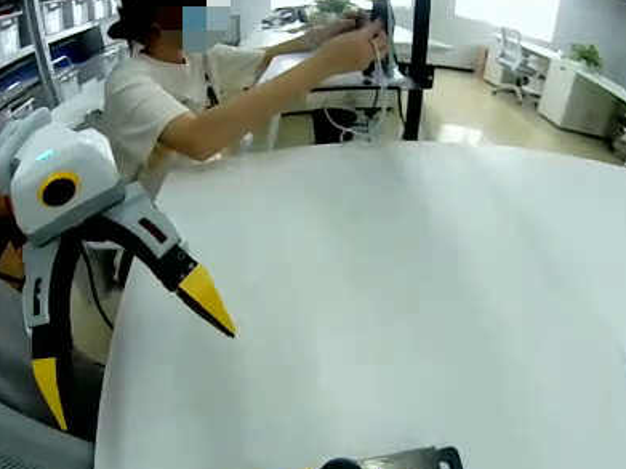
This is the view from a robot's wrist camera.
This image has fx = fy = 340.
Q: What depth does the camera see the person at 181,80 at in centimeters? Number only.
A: 68.7
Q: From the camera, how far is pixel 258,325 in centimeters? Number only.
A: 32.0
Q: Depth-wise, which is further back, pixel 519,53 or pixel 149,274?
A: pixel 519,53
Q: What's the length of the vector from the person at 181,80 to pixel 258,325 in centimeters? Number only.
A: 63.2
